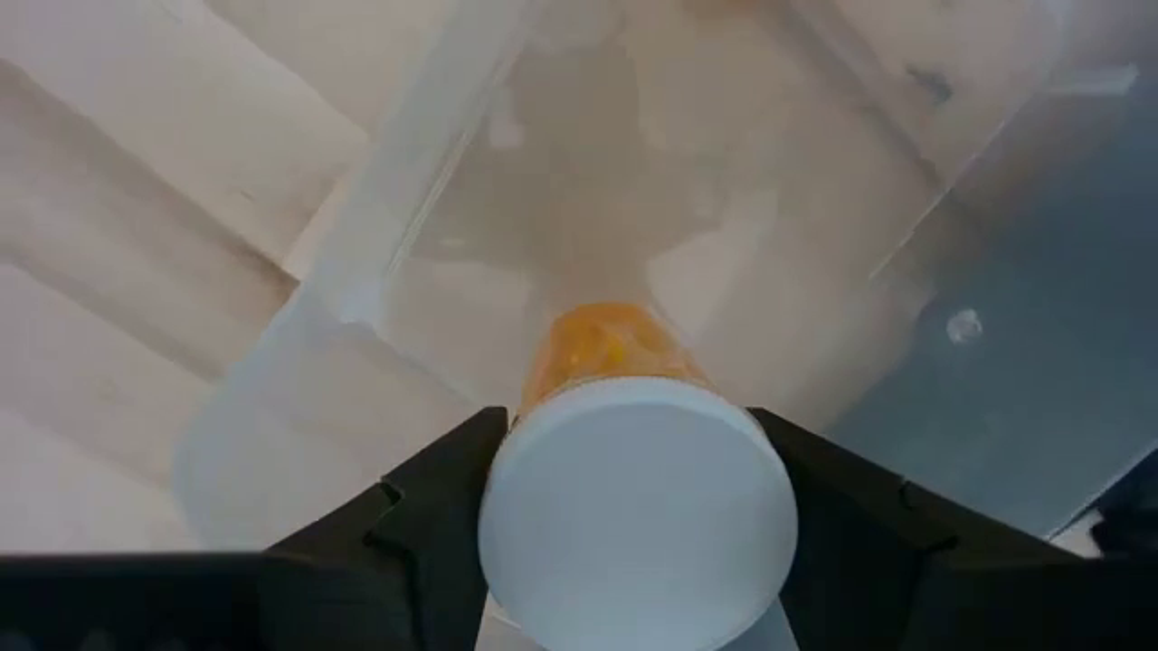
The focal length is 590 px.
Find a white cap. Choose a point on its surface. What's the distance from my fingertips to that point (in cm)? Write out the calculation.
Where the fingertips would meet: pixel (635, 430), depth ≈ 10.9 cm
White cap: pixel (637, 523), depth ≈ 7.7 cm
Ahead = object depth − fingertip depth = 7.7 − 10.9 = -3.2 cm
Right of the fingertips ≈ -0.3 cm
Down from the fingertips ≈ 0.7 cm
Distance = √(ahead² + right² + down²) = √((-3.2)² + (-0.3)² + 0.7²) = 3.3 cm
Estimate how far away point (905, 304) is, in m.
0.172
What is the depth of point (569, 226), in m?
0.161
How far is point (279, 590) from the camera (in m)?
0.037
